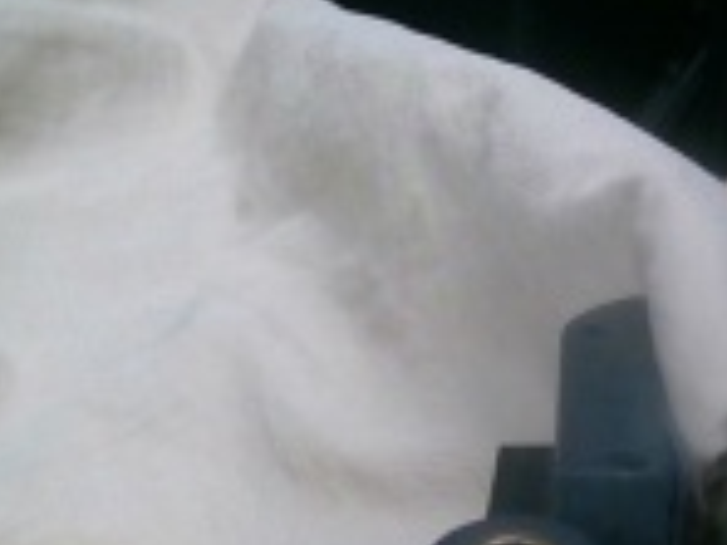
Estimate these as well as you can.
(1) Quick one: depth of point (493,7) (millimetres)? Leave out the unit.
Solution: 1082
(2) Give me the depth of point (621,76). (in millimetres) Leave out the unit.
Solution: 1226
(3) Is point (636,346) at a shallower depth than point (508,12)? Reply YES or NO.
Solution: YES
(4) If you measured straight from point (493,7) to point (636,346) with a ruler, what would you get (millimetres)? Leave out the unit.
Solution: 1026
